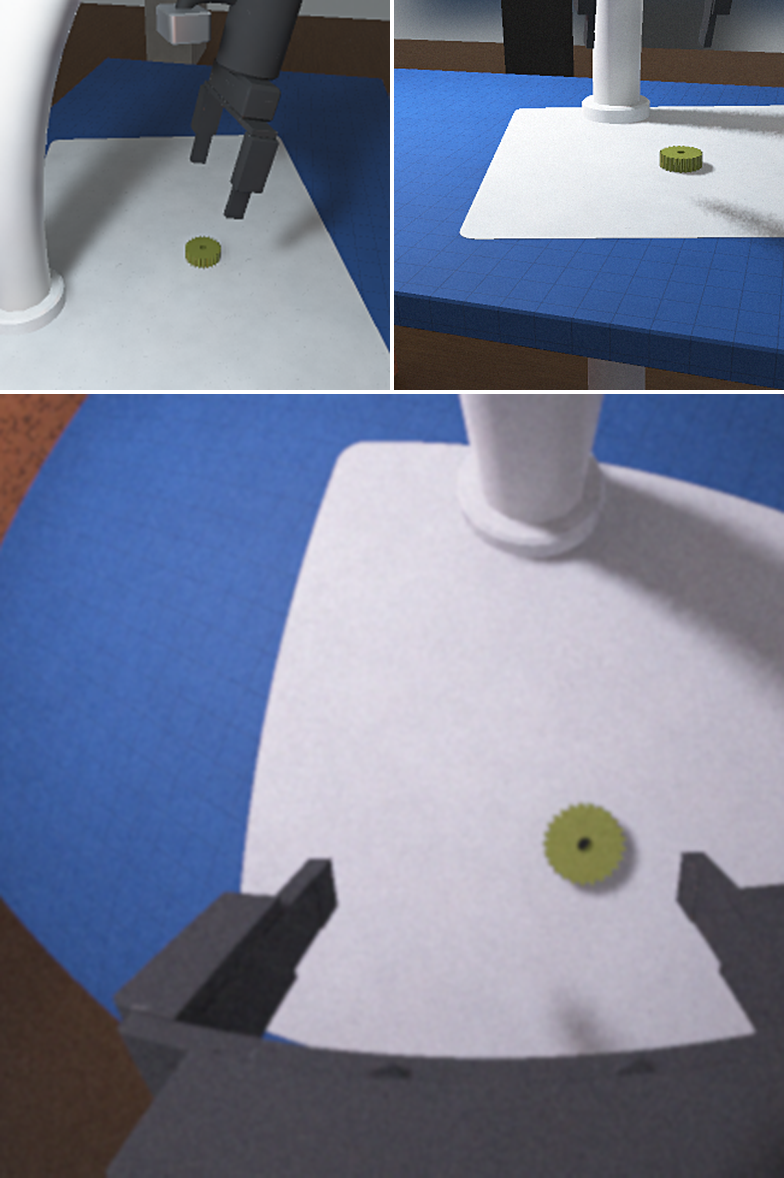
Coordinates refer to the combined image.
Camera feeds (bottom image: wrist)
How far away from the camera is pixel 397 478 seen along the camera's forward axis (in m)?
0.288

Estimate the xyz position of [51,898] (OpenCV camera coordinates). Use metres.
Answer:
(-0.316, 0.098, 0.376)

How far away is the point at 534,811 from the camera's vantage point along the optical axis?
0.267 metres

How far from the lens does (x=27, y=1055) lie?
4.681ft

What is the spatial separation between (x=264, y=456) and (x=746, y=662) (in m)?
0.368

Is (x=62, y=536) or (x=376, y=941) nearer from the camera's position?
(x=376, y=941)

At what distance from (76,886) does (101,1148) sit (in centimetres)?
184.6

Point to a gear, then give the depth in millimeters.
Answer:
(595, 854), 244 millimeters

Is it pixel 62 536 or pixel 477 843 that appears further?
pixel 62 536

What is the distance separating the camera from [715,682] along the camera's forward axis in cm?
23.8

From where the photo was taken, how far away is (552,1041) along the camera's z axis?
264 mm

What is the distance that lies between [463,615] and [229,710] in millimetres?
162

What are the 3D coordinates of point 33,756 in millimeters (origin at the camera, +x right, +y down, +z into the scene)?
(-335, -26, 381)

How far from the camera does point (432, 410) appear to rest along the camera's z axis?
283 mm

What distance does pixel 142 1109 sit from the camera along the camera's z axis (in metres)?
1.246

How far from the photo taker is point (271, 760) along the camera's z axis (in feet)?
1.015

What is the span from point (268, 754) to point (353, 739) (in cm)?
5.8

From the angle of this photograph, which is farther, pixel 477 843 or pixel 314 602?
pixel 314 602
